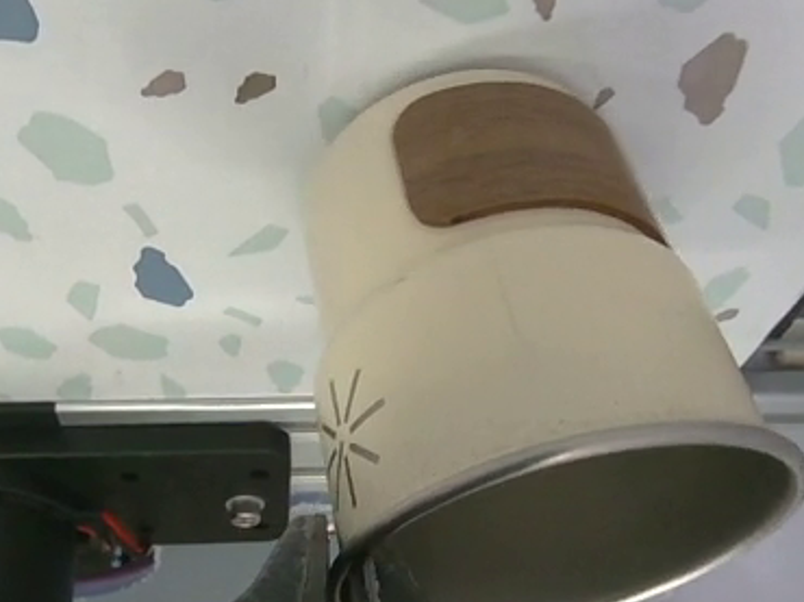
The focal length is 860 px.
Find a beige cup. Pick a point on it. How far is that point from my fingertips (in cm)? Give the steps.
Where the fingertips would meet: at (339, 525), depth ~ 14.9 cm
Beige cup: at (544, 435), depth ~ 10.7 cm
Ahead = object depth - fingertip depth = 10.7 - 14.9 = -4.2 cm
Right of the fingertips ~ 2.6 cm
Down from the fingertips ~ -1.6 cm
Total distance = sqrt(ahead**2 + right**2 + down**2) = sqrt((-4.2)**2 + 2.6**2 + (-1.6)**2) = 5.2 cm
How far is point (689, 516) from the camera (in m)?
0.156
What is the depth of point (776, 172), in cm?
18.8
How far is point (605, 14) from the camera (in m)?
0.151
